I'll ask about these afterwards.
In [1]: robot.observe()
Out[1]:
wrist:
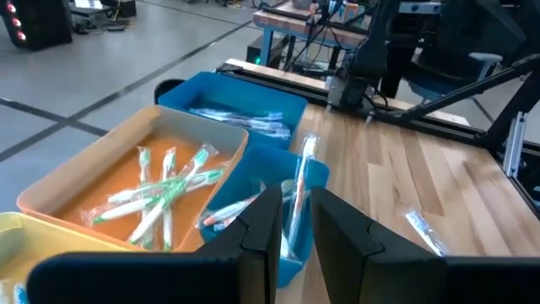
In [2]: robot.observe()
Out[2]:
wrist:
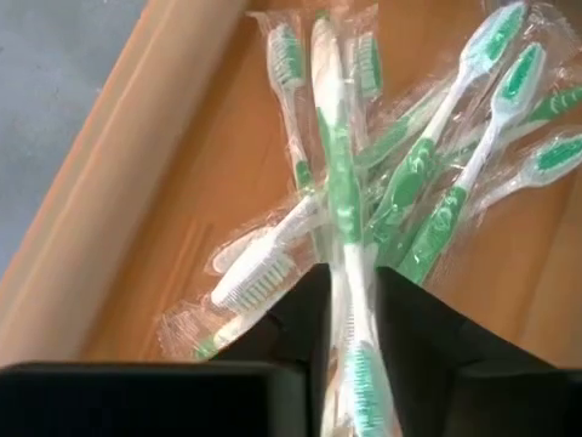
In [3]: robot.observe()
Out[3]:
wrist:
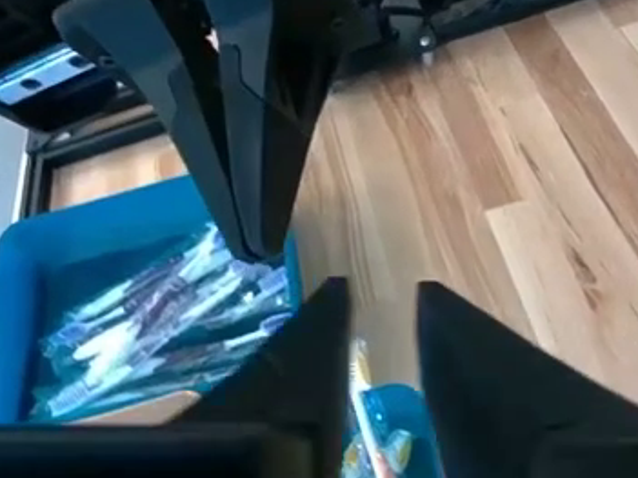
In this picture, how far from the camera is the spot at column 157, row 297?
About 49.5 cm.
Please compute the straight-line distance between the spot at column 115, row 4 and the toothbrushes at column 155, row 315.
About 36.4 cm.
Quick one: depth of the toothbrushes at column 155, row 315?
About 48.6 cm.
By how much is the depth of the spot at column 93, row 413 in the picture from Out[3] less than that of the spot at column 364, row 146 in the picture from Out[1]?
17.6 cm.
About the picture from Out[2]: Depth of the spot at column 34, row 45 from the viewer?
About 123.2 cm.
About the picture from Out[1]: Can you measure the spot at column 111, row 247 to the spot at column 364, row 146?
About 50.9 cm.
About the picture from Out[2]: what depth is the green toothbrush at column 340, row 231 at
About 14.1 cm.
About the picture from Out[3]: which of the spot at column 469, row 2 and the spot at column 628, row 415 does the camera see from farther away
The spot at column 469, row 2.
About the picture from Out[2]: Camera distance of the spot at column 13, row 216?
About 113.6 cm.
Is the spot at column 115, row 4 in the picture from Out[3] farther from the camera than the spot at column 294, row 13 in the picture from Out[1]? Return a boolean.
False
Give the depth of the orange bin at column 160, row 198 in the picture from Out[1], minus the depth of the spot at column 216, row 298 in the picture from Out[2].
22.5 cm.
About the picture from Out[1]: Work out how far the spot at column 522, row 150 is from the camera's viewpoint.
About 67.8 cm.
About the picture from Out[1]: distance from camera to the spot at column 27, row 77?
About 231.1 cm.
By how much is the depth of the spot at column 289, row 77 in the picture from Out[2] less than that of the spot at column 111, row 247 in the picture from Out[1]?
8.2 cm.
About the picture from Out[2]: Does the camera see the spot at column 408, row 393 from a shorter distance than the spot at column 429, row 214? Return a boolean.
True
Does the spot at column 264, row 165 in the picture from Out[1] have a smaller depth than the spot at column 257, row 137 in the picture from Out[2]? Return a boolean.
False
